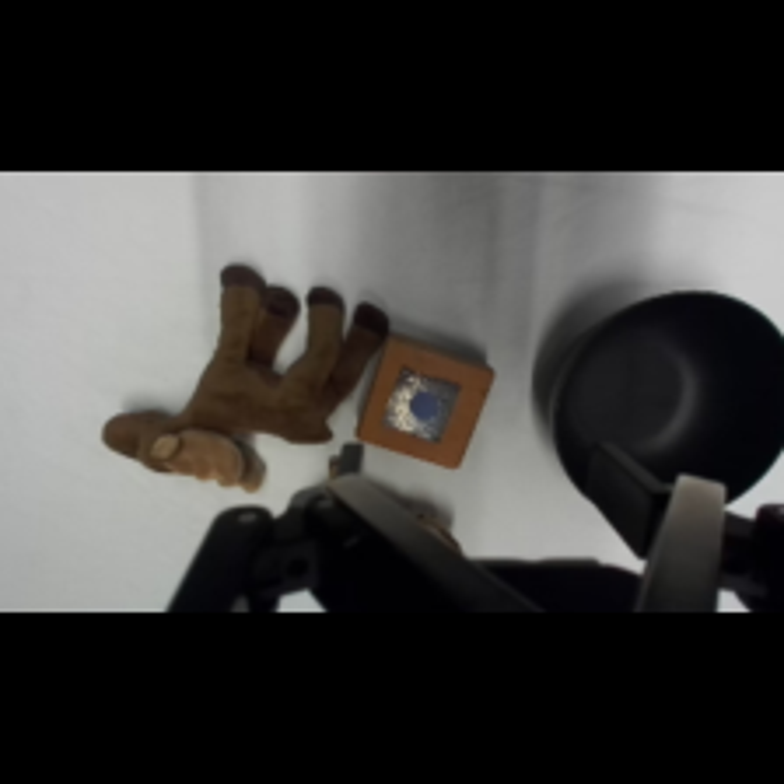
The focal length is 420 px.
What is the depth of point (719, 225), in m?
0.350
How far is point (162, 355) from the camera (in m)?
0.371
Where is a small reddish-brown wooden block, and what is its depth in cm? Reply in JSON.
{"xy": [470, 383], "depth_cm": 33.9}
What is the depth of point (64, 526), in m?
0.408
